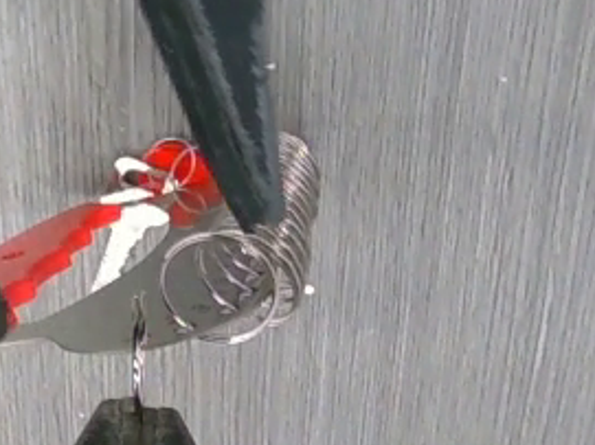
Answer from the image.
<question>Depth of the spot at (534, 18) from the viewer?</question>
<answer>The depth is 29.9 centimetres.</answer>
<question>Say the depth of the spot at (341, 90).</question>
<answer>It's about 29.3 centimetres away.</answer>
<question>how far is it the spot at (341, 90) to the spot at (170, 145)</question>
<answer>Just about 5.9 centimetres.</answer>
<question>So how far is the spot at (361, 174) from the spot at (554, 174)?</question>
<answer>Looks like 6.8 centimetres.</answer>
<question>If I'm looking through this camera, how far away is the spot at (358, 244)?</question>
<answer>About 31.2 centimetres.</answer>
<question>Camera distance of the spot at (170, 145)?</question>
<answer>The camera is 28.6 centimetres from the spot at (170, 145).</answer>
